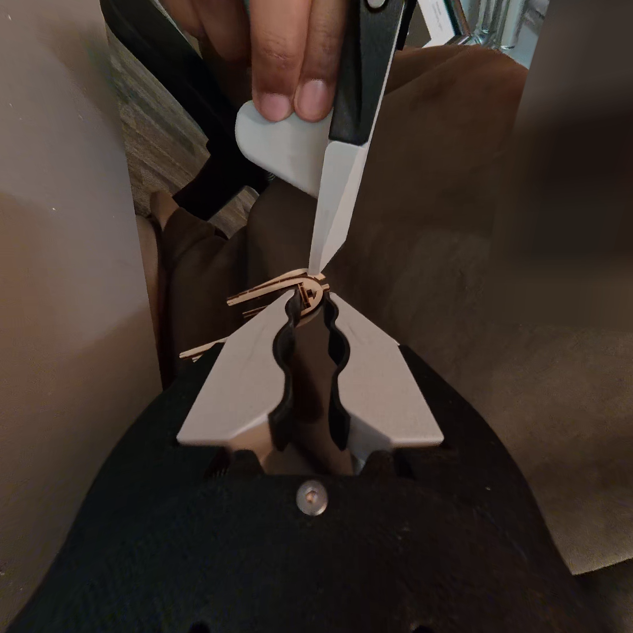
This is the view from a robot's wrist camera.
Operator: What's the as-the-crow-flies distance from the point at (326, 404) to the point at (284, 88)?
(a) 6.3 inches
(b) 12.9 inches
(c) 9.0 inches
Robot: (a)
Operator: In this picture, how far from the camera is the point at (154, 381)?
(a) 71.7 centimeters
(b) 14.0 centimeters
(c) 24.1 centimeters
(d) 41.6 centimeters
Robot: (b)
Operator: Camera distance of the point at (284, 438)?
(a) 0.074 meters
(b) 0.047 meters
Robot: (a)
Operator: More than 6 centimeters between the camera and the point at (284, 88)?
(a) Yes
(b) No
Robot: (a)
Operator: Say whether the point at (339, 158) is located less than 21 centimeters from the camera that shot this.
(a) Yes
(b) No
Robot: (a)
